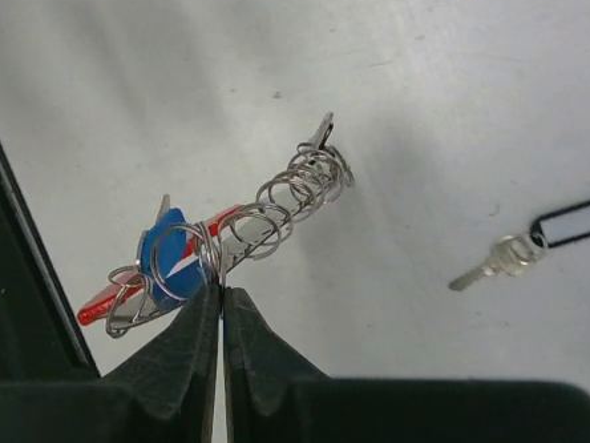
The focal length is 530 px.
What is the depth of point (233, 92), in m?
0.355
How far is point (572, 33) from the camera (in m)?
0.290
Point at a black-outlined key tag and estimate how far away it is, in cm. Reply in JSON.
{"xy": [589, 218], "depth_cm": 30.0}
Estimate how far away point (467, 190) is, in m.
0.321
